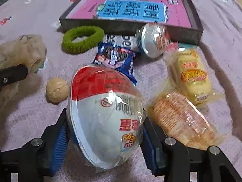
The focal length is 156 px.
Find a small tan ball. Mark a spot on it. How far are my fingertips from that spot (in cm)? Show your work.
Where the fingertips would meet: pixel (105, 114), depth ≈ 12.9 cm
Small tan ball: pixel (56, 90), depth ≈ 19.5 cm
Forward = object depth - fingertip depth = 19.5 - 12.9 = 6.6 cm
Right of the fingertips ≈ -6.3 cm
Down from the fingertips ≈ -1.2 cm
Straight-line distance = sqrt(forward^2 + right^2 + down^2) = sqrt(6.6^2 + (-6.3)^2 + (-1.2)^2) = 9.2 cm
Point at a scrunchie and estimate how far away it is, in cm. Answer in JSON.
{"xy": [21, 53], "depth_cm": 16.4}
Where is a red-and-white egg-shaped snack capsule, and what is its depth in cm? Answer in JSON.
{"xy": [105, 113], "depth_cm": 8.2}
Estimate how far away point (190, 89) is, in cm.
16.2
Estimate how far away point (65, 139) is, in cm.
9.0
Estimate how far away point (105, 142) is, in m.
0.079
